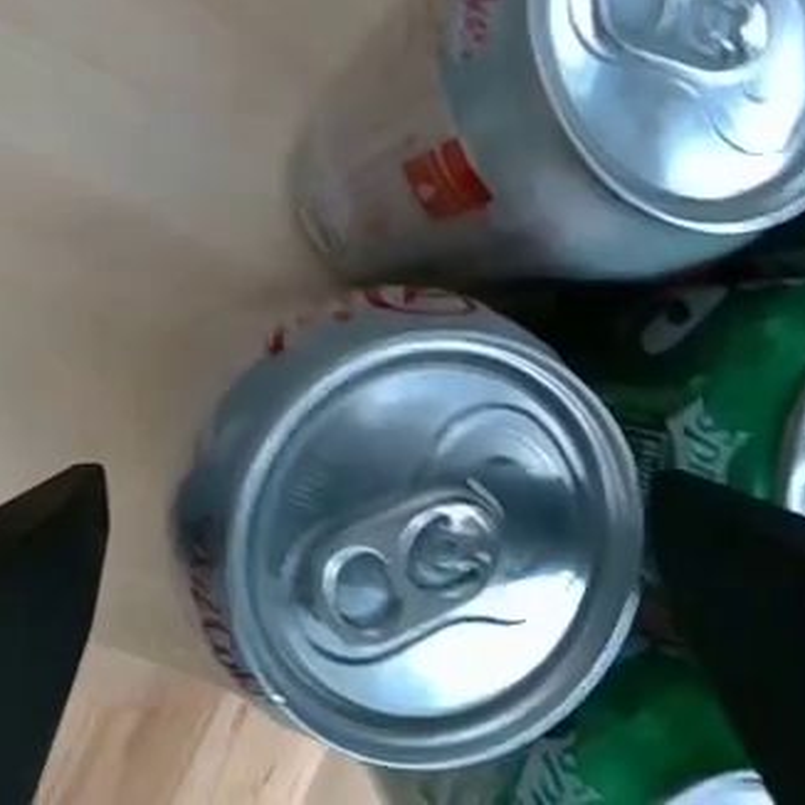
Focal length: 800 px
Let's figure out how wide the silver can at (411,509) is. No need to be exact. about 6 cm
